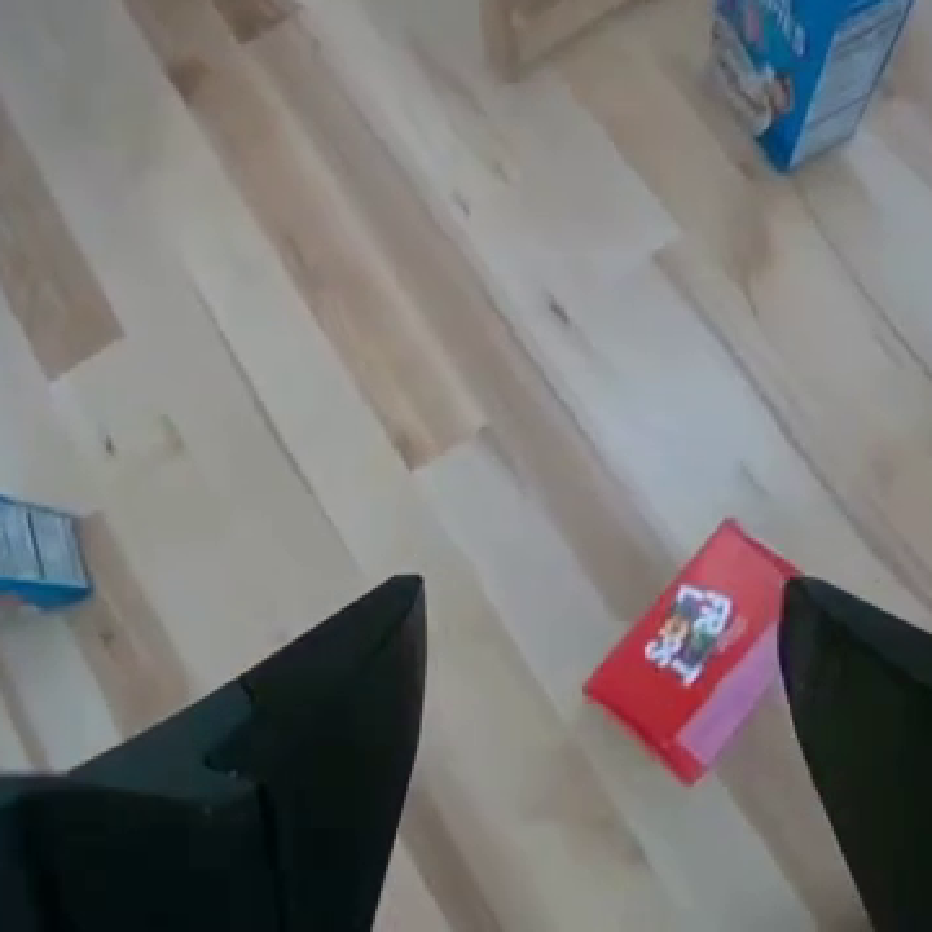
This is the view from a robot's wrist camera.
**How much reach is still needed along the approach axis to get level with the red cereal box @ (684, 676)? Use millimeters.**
Looking down the gripper's axis, the fingertips are behind the red cereal box @ (684, 676) by 118 millimeters.

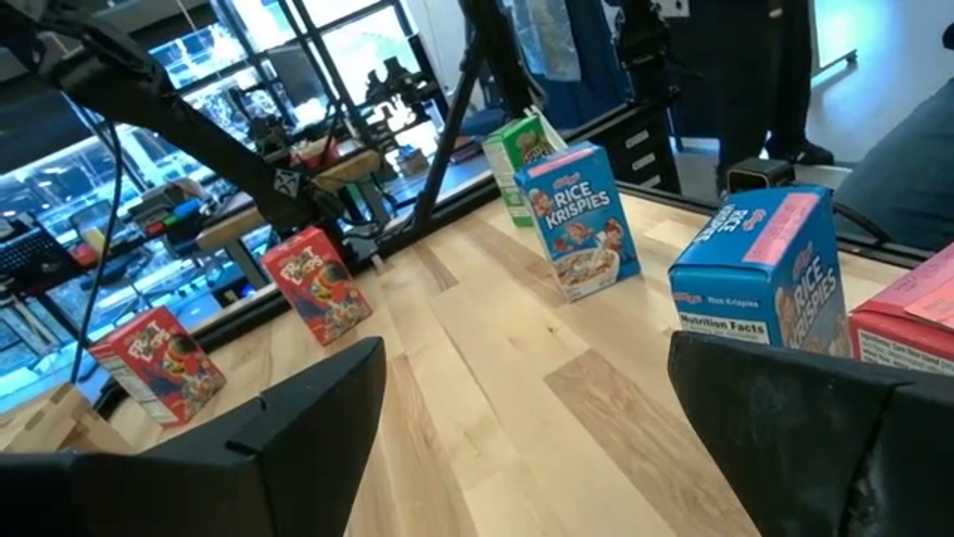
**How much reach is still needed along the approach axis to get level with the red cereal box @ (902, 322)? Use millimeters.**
Looking down the gripper's axis, the fingertips are behind the red cereal box @ (902, 322) by 29 millimeters.

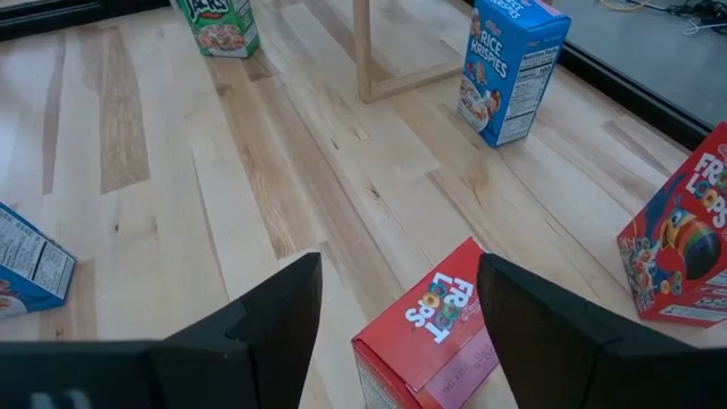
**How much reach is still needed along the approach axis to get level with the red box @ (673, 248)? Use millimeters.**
Looking down the gripper's axis, the fingertips are behind the red box @ (673, 248) by 115 millimeters.

